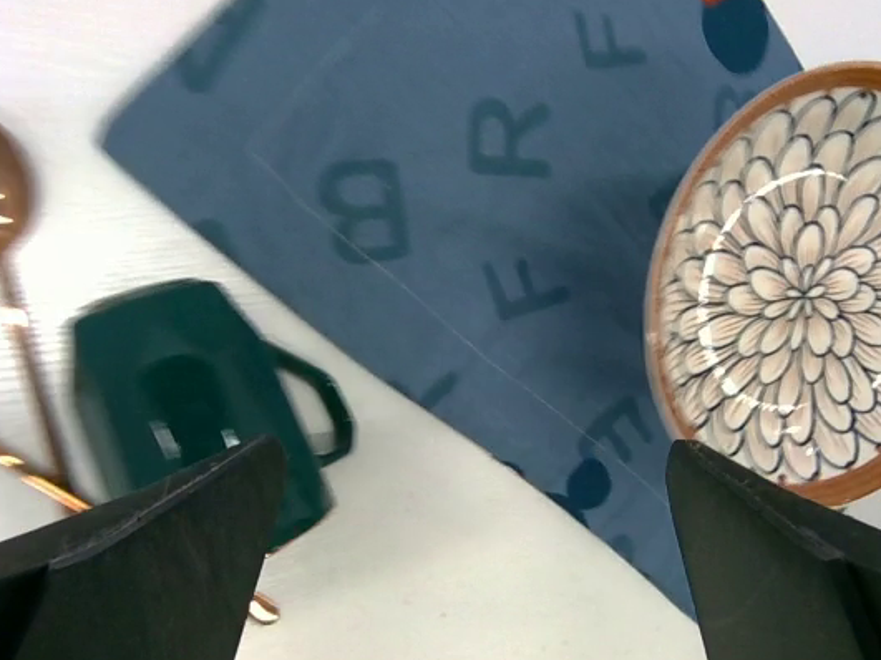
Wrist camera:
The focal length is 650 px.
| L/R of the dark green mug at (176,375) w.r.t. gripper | Left. |
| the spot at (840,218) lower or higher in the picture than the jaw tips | Higher. |
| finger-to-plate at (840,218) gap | 26 centimetres. |
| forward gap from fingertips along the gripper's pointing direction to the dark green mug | 7 centimetres. |
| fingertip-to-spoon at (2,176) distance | 24 centimetres. |
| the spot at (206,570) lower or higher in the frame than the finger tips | Lower. |
